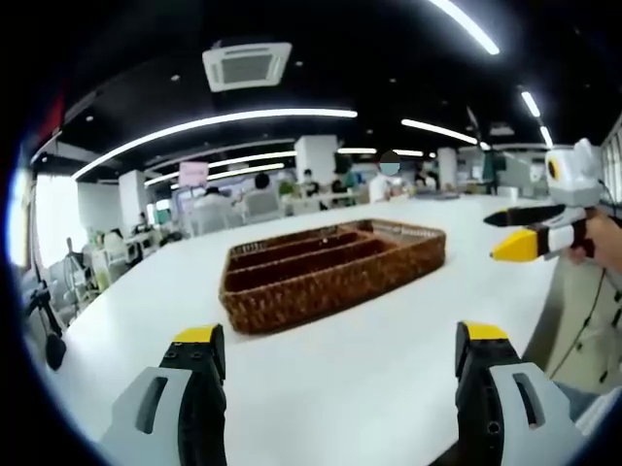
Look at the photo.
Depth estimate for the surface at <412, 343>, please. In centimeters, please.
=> From the lens, the surface at <412, 343> is about 16.0 cm away.
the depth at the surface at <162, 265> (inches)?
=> Looking through the camera, the surface at <162, 265> is about 19.5 in away.
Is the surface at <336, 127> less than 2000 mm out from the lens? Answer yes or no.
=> No
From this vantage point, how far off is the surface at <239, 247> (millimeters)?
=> Along the camera's viewing axis, the surface at <239, 247> is 412 mm out.
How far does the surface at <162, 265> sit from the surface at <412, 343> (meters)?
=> Taking depth into account, the surface at <412, 343> and the surface at <162, 265> are 0.698 m apart.
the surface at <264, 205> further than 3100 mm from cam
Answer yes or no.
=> No
